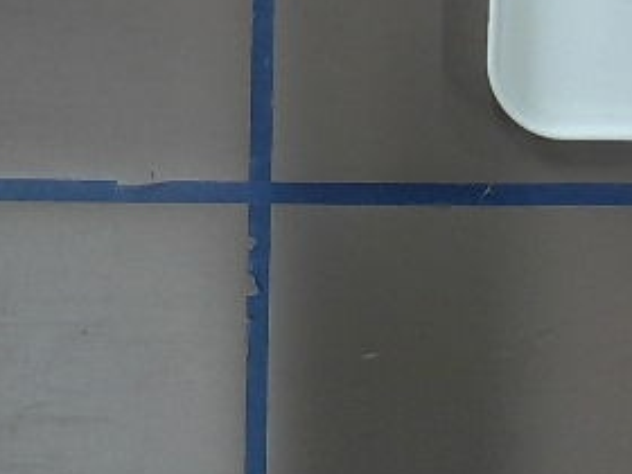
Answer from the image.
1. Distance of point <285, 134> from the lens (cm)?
about 46.4 cm
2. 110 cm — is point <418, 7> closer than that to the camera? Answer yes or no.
yes
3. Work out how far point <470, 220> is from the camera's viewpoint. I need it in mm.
about 473 mm
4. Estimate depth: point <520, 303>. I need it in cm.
about 47.9 cm
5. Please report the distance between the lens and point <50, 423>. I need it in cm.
about 47.5 cm
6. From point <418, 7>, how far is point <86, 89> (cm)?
about 15.0 cm
